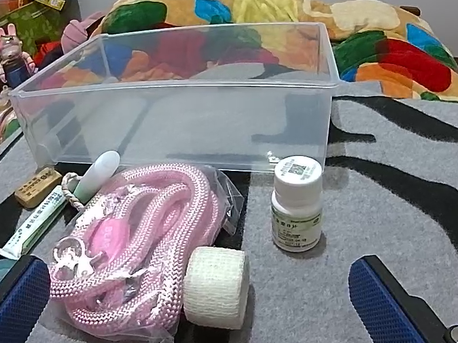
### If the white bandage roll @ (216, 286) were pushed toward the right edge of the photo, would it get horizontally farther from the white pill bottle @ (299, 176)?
No.

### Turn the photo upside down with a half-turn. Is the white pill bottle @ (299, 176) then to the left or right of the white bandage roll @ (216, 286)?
Left.

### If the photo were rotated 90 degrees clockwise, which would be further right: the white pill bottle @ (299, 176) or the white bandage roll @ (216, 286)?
The white pill bottle.

